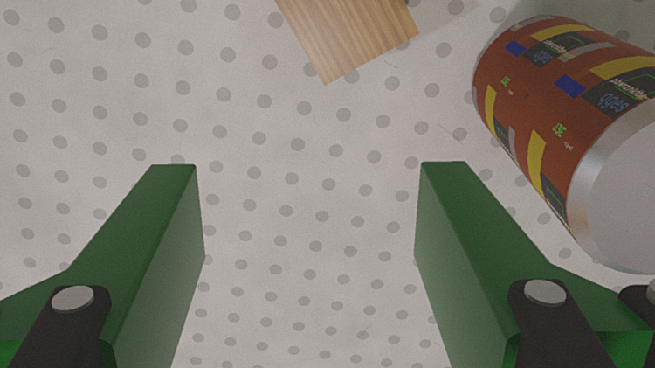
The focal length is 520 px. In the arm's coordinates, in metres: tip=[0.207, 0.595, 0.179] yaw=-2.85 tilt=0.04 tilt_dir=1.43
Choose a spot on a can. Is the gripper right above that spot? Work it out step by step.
Can: at (593, 136)
Where the gripper would land: (312, 62)
Error right in the image ≈ 0.085 m
Error up in the image ≈ -0.005 m
Image right, in the arm's axes = (cos(yaw), sin(yaw)) = (cos(-2.85), sin(-2.85)) = (-0.958, -0.287)
Image up, in the arm's axes = (-sin(yaw), cos(yaw)) = (0.287, -0.958)
Move = error right × image right + error up × image up = 0.085 × (-0.958, -0.287) + (-0.005) × (0.287, -0.958) = (-0.083, -0.020) m
Goal = tip + move = (0.207, 0.595) + (-0.083, -0.020) = (0.124, 0.575) m
Distance to move = √((-0.083)² + (-0.020)²) = 0.085 m
Lined up (within 0.02 m)? 0.085 ≥ 0.02, so no
